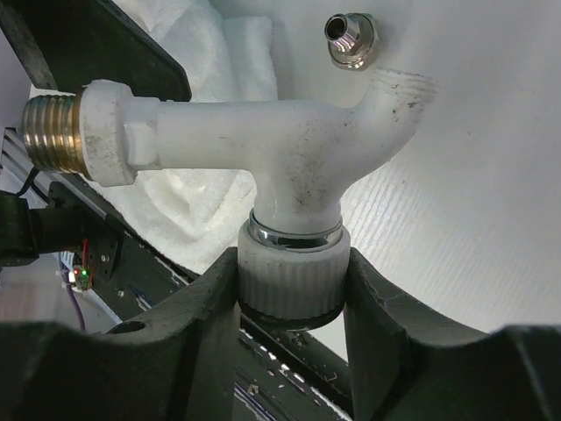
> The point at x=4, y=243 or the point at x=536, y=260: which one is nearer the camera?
The point at x=536, y=260
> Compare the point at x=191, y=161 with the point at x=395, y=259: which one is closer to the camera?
The point at x=191, y=161
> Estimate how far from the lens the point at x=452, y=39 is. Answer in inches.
Approx. 10 inches
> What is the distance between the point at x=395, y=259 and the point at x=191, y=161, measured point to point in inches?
Approx. 9 inches
